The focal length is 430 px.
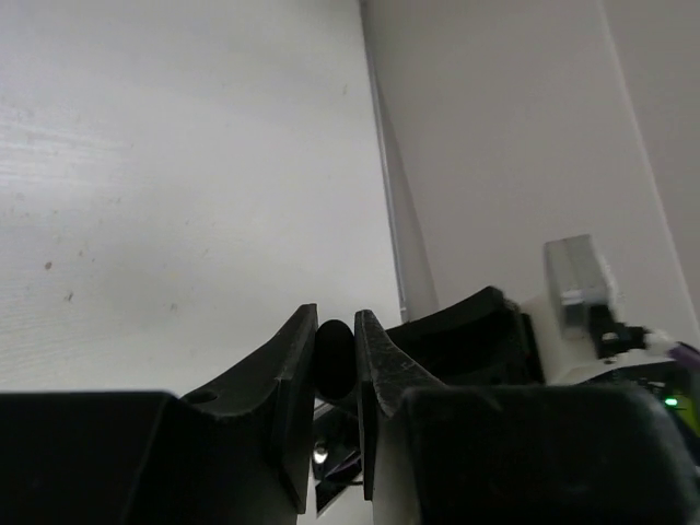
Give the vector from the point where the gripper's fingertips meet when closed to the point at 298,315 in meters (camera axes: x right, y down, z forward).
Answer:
(-0.011, -0.002, -0.016)

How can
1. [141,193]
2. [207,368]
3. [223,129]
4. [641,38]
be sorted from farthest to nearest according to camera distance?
[641,38] > [223,129] > [207,368] > [141,193]

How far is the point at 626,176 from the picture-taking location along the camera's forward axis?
0.700 meters

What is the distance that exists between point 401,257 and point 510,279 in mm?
205

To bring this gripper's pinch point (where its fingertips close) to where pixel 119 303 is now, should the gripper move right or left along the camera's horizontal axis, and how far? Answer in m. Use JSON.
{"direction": "left", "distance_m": 0.185}

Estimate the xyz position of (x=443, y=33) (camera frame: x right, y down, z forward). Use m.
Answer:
(0.170, -0.444, 0.801)

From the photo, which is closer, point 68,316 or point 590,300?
point 590,300

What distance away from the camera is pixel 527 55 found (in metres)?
0.743

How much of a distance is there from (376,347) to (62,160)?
33.0 centimetres

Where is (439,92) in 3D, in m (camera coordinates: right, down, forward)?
(0.165, -0.337, 0.816)

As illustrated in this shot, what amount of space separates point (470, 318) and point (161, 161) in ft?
1.023

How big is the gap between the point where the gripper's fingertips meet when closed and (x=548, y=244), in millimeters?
134

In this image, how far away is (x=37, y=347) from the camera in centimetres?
29.5

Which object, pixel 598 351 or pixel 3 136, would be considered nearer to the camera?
pixel 598 351

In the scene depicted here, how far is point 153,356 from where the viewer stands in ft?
1.208

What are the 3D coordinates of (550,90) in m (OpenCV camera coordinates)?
(0.341, -0.309, 0.734)

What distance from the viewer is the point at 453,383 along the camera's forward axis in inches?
9.97

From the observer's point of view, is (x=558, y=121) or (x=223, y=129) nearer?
(x=223, y=129)

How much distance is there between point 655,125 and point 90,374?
83.2 centimetres

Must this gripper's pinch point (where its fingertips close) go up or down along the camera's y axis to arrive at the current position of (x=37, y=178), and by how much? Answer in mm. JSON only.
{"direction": "up", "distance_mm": 81}

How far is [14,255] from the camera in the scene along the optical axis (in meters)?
0.289

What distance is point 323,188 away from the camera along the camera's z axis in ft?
2.022

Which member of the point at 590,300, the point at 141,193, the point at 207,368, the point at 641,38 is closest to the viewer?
the point at 590,300

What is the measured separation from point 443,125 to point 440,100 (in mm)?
48

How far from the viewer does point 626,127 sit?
0.693 m

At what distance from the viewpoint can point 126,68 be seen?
372 millimetres

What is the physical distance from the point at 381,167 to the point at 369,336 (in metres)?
0.702
